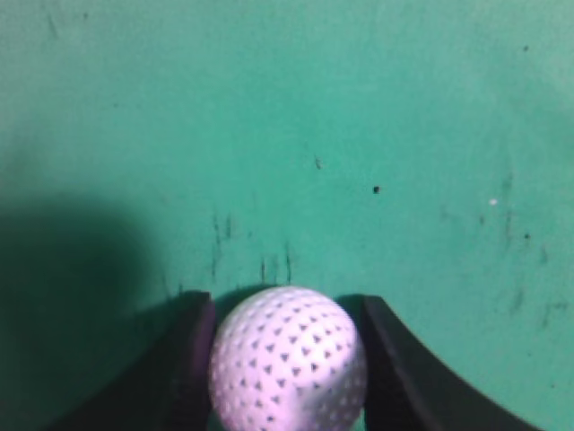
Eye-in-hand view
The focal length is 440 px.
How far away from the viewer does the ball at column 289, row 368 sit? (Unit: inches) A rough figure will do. 4in.
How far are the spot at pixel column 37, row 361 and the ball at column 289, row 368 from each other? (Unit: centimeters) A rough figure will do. 9cm.
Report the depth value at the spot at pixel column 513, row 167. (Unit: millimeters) 119mm.
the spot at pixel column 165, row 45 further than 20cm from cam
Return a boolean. False
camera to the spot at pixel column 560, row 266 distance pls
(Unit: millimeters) 128mm.
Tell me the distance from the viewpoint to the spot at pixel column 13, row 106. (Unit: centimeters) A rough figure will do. 12cm.
